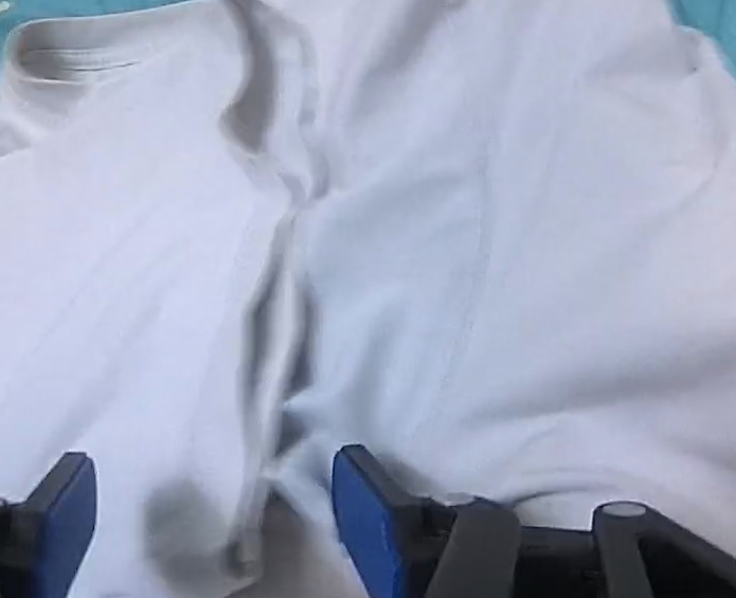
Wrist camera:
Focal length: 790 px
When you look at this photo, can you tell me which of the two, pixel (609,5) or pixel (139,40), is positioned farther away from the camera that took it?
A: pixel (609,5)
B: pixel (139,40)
B
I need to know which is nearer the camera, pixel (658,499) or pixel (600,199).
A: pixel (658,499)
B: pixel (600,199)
A
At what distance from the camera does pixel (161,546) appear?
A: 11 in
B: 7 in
B
